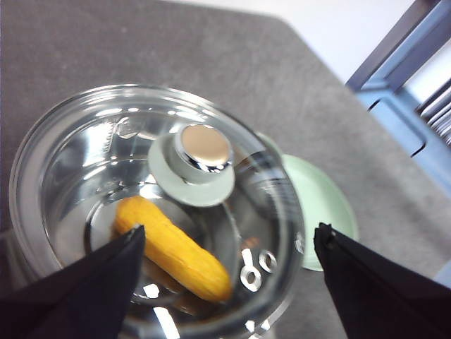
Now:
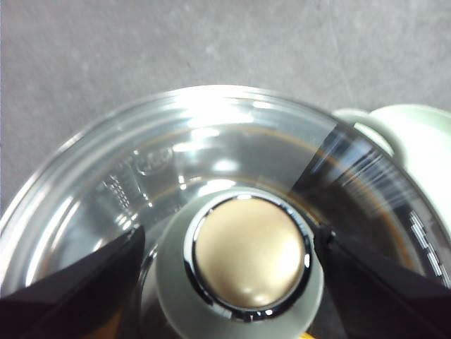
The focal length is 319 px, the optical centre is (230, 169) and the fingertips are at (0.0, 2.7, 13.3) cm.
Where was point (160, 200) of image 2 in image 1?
[118, 164]
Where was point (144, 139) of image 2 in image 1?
[137, 110]
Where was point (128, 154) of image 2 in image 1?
[122, 116]
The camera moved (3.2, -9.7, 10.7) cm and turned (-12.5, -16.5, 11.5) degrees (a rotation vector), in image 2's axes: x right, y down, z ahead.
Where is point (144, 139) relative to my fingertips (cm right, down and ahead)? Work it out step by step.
Match in image 1: (137, 110)
Lens distortion: small
With the camera's turn undone = (137, 110) rotated by (12.5, 16.5, -11.5) degrees = (212, 50)
Parallax in y = 50 − 139 = -89 px
Pixels from centre = 50 − 169 = -119 px
Depth = (focal length × move down − pixels from centre × move ahead) / parallax = (319 × (-9.7) − (-119) × 10.7) / (-89) = (-3094.3 − (-1273.3)) / (-89) = -1821 / (-89) = 20.5 cm
Right of the camera = (x − centre x) × depth / focal length = (144 − 230) × 20.5 / 319 = -5.5 cm
Down from the camera = (y − centre y) × depth / focal length = (139 − 169) × 20.5 / 319 = -1.9 cm
From the fingertips = (right, down, depth) − fingertips = (-5.5, -1.9, 20.5) − (0.0, 2.7, 13.3) = (-5.5, -4.6, 7.2) cm
Would the fingertips close on that exact spot? no
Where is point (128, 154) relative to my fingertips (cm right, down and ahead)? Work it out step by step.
Match in image 1: (122, 116)
Lens distortion: small
With the camera's turn undone = (122, 116) rotated by (12.5, 16.5, -11.5) degrees = (199, 60)
Parallax in y = 60 − 154 = -94 px
Pixels from centre = 60 − 169 = -109 px
Depth = (focal length × move down − pixels from centre × move ahead) / parallax = (319 × (-9.7) − (-109) × 10.7) / (-94) = (-3094.3 − (-1166.3)) / (-94) = -1928 / (-94) = 20.5 cm
Right of the camera = (x − centre x) × depth / focal length = (128 − 230) × 20.5 / 319 = -6.6 cm
Down from the camera = (y − centre y) × depth / focal length = (154 − 169) × 20.5 / 319 = -1.0 cm
From the fingertips = (right, down, depth) − fingertips = (-6.6, -1.0, 20.5) − (0.0, 2.7, 13.3) = (-6.6, -3.7, 7.2) cm
Would the fingertips close on that exact spot? no
